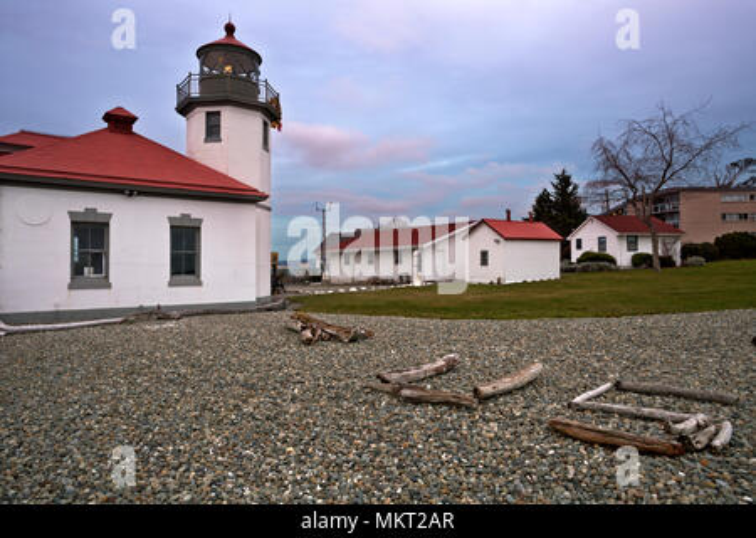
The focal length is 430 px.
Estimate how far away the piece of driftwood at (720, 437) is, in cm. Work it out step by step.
Edge pixels: (729, 421), (714, 450)
Real span ~ 31.4 cm
Span in pixels = sqrt((729 - 714)**2 + (450 - 421)**2) = 33 px
Distance from the camera = focal length * real span / span in pixels = 430 * 31.4 / 33 = 409.2 cm
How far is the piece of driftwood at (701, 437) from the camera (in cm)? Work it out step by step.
Edge pixels: (688, 444), (718, 427)
Real span ~ 31.9 cm
Span in pixels = sqrt((718 - 688)**2 + (444 - 427)**2) = 34 px
Distance from the camera = focal length * real span / span in pixels = 430 * 31.9 / 34 = 403.4 cm
